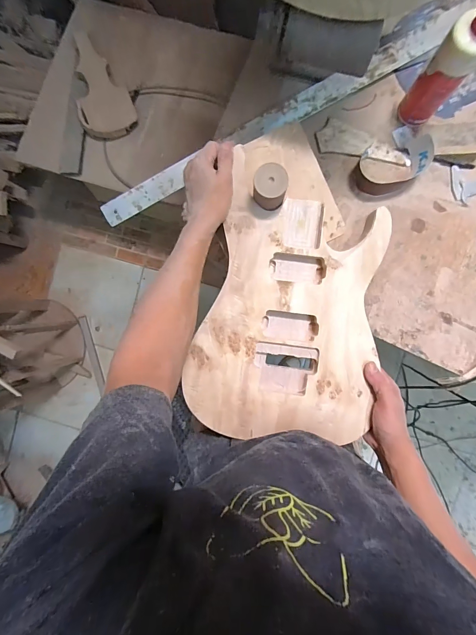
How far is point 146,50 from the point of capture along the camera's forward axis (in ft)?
3.315

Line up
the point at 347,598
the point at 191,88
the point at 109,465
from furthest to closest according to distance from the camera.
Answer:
the point at 191,88
the point at 109,465
the point at 347,598

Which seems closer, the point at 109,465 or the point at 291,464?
the point at 109,465

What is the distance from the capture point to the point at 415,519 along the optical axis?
0.928 feet

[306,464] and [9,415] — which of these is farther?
[9,415]

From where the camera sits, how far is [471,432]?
1.303 metres

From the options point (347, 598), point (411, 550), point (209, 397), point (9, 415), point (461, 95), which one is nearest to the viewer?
point (347, 598)

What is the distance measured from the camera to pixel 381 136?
0.598 meters

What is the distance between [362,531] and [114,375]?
0.847 feet

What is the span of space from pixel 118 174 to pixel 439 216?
35.99 inches

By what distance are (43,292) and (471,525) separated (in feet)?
7.051

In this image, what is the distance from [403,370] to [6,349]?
143.2 centimetres

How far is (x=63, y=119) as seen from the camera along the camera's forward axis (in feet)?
3.184

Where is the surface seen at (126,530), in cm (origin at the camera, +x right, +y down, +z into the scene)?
(-6.5, 12.3, 17.8)

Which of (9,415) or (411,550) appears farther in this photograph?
(9,415)

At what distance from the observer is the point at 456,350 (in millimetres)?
619

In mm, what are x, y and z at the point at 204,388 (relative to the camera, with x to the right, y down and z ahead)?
(-52, 109, 474)

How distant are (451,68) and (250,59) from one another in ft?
1.124

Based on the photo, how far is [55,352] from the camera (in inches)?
52.85

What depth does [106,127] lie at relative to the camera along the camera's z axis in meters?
0.978

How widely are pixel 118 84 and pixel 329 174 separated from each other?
82.3cm

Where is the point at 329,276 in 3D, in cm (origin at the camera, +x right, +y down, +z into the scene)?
(13.6, -6.1, 45.6)

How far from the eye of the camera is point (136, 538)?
176mm
